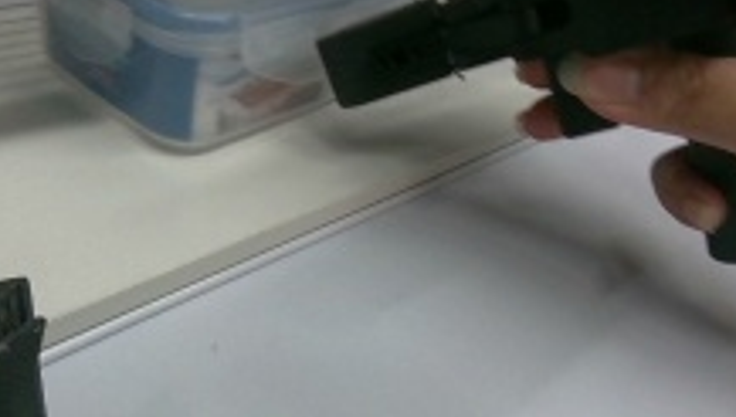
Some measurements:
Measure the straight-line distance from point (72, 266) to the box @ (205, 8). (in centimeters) roughly 8.4cm
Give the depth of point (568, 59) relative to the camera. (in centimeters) Around 20.8cm.
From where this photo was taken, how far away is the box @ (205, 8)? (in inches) About 8.6in from the camera.
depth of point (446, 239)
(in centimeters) 26.7cm or so.
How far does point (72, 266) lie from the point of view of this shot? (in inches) Somewhere near 7.6in.
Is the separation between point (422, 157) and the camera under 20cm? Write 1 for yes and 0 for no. 0
